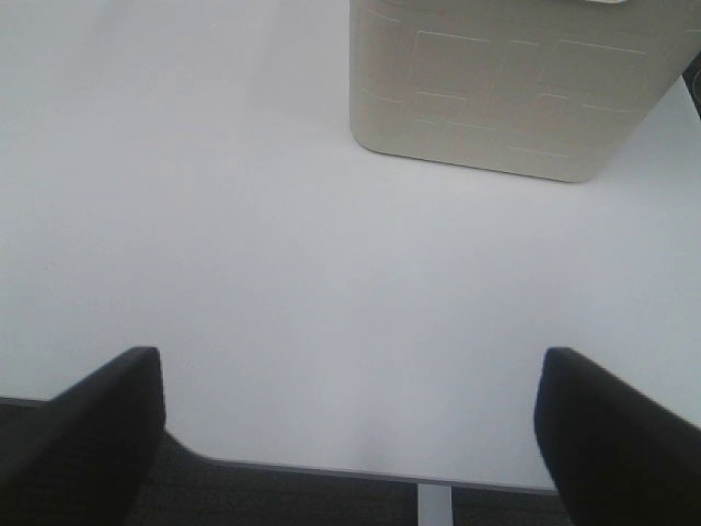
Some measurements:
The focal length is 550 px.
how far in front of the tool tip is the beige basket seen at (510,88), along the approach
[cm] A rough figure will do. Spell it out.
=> Twenty-seven centimetres.
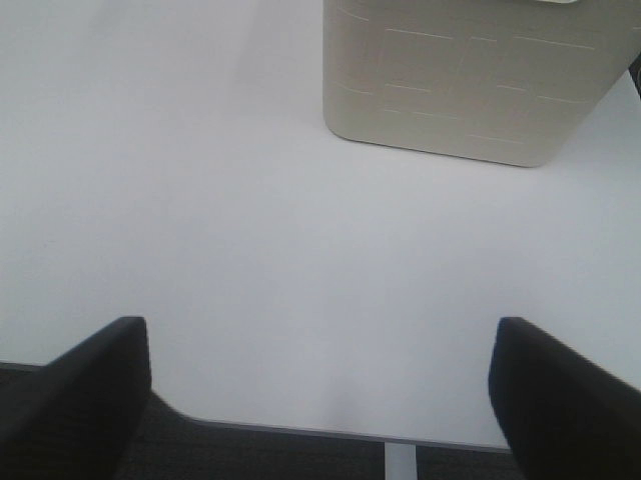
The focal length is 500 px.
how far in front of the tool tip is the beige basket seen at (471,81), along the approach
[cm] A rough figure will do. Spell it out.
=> Twenty-seven centimetres.
